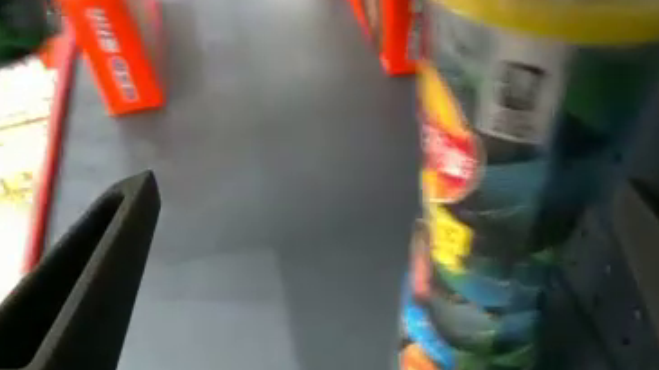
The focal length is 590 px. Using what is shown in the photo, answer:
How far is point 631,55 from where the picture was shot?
136 millimetres

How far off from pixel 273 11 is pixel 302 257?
0.986ft

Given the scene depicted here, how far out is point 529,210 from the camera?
0.561 ft

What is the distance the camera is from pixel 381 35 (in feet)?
1.572

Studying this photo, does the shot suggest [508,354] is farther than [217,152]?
No

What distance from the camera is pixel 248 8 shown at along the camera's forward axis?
0.578 metres

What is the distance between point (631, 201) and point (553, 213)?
0.061 meters

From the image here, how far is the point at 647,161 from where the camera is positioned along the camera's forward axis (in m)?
0.239

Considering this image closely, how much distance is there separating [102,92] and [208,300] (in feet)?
0.642

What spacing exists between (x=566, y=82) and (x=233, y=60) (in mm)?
407

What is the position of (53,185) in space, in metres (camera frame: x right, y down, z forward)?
(-0.190, 0.000, 0.412)

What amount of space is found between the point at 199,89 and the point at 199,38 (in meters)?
0.077

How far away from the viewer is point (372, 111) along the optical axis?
45.7 cm

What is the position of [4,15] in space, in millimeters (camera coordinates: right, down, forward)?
(-127, -66, 237)

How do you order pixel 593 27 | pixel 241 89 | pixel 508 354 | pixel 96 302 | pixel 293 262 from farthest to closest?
pixel 241 89 → pixel 293 262 → pixel 508 354 → pixel 593 27 → pixel 96 302

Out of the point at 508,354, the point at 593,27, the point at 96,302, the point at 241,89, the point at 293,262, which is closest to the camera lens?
the point at 96,302

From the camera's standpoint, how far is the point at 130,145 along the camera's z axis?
438mm

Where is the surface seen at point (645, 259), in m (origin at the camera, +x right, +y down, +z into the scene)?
(0.058, 0.014, 0.107)

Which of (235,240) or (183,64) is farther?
(183,64)

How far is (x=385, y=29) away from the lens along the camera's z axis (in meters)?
0.470

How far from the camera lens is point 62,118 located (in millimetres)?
466

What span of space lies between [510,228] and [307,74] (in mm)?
342

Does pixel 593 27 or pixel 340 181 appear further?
pixel 340 181
